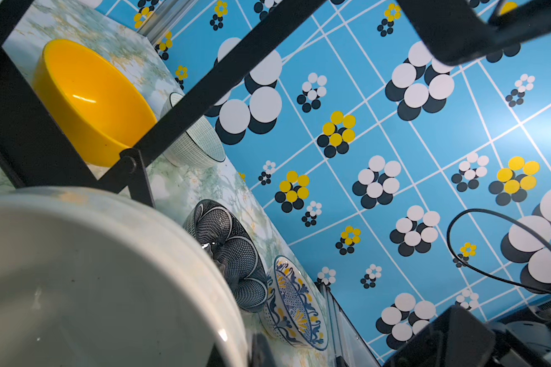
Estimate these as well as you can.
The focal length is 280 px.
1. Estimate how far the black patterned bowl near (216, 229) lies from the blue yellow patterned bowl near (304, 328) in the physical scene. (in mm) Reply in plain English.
I'd say 198 millimetres.
